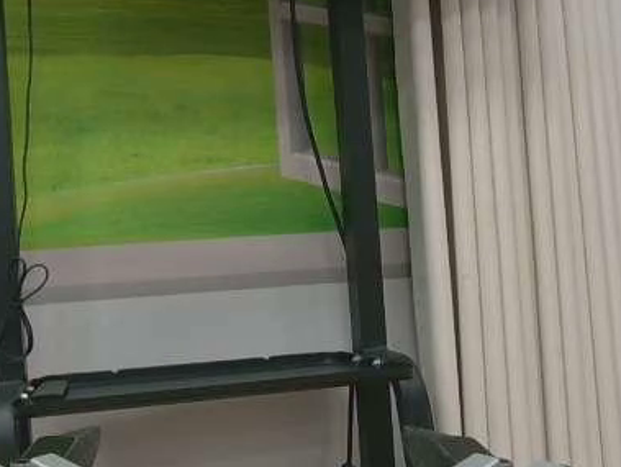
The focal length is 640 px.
Need depth of the point at (207, 430) from the camera. [centimetres] Roughly is fine. Don't use digits. -> Ninety-nine centimetres
Need depth of the point at (262, 58) from the camera. [centimetres] Roughly is fine. Don't use digits. -> One hundred seven centimetres
Need depth of the point at (582, 448) from the camera. [centimetres] Roughly is fine. Don't use digits. -> One hundred one centimetres
Need depth of the point at (197, 86) from the camera. [centimetres] Roughly is fine. Don't use digits. -> One hundred three centimetres
Need depth of the point at (108, 284) from the camera. [centimetres] Roughly is fine. Don't use digits. -> Ninety-seven centimetres
